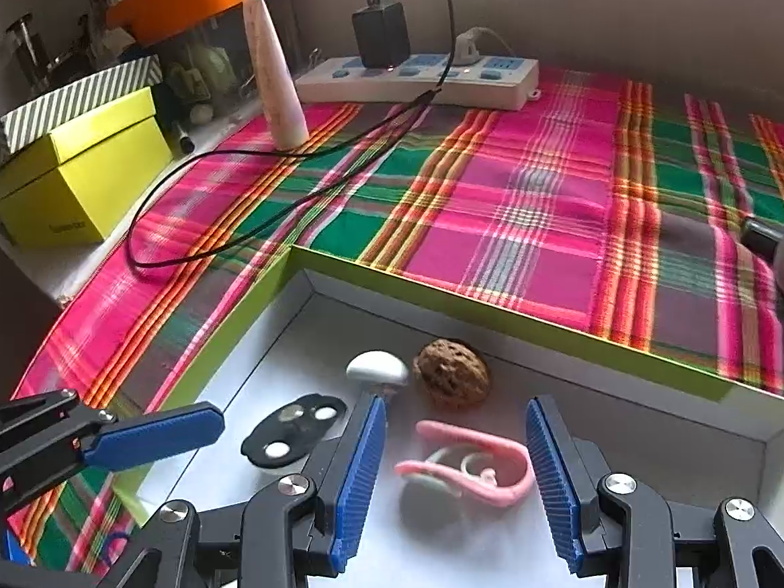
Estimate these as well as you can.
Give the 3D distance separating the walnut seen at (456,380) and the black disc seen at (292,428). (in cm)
Approx. 6.5 centimeters.
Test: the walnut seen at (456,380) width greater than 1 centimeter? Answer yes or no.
Yes.
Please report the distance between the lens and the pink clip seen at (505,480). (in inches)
Approx. 5.2 inches.
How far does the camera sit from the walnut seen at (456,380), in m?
Approx. 0.147 meters.
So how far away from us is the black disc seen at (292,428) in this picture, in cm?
Approx. 14.3 centimeters.
